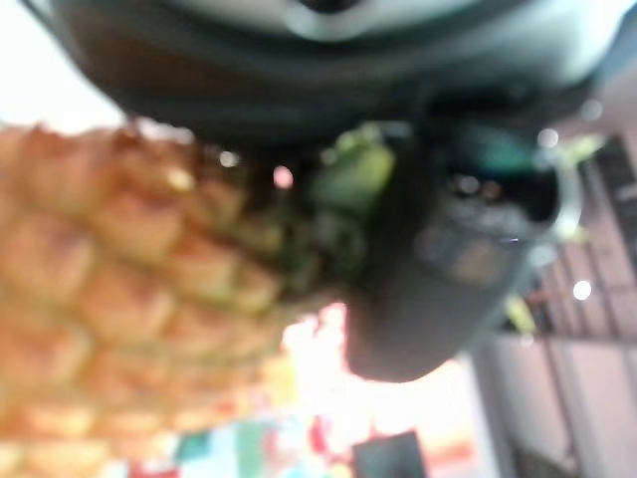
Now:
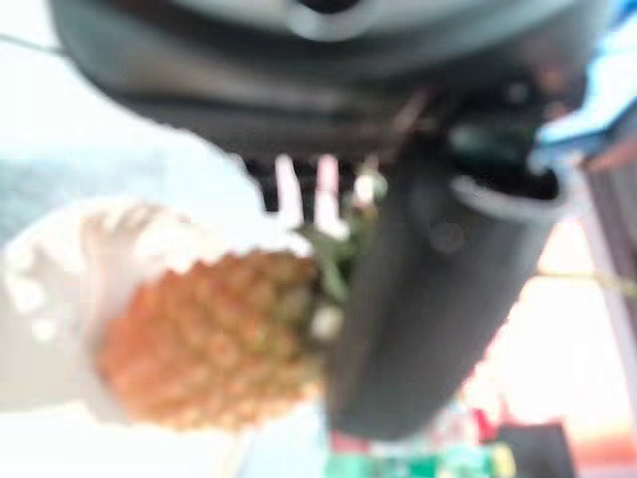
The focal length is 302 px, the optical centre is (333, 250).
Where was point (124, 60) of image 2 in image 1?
on the gripper
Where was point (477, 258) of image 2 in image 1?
moved
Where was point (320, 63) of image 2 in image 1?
on the gripper
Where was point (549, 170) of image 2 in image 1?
on the gripper
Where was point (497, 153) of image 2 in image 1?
on the gripper
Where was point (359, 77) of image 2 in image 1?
on the gripper
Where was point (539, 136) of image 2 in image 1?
on the gripper
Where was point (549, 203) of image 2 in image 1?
on the gripper
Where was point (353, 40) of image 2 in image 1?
on the gripper
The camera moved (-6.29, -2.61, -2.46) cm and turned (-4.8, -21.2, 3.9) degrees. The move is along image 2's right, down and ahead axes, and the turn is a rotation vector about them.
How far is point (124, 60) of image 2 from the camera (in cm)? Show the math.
Match in image 1: it moves with the camera, so can't triangulate
Estimated depth ≈ 4.5 cm
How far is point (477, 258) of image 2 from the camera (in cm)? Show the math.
Match in image 1: it moved, so can't triangulate
Estimated depth ≈ 5.5 cm
